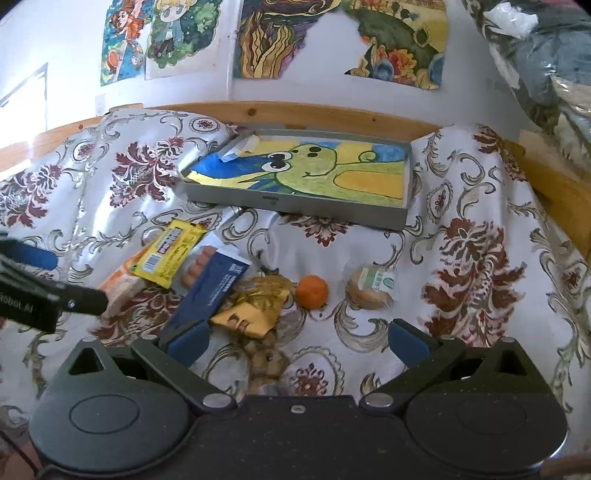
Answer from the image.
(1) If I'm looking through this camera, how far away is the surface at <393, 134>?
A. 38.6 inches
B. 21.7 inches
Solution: B
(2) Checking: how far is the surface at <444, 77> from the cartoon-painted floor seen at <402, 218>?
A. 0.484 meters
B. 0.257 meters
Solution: A
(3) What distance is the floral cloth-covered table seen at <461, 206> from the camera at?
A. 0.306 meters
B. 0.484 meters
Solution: A
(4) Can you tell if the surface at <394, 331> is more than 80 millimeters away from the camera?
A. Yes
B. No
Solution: A
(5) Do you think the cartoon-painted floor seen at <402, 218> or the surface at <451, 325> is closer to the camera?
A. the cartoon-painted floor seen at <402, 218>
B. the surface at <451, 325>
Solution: B
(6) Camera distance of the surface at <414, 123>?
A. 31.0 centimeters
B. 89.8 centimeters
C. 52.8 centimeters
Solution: C
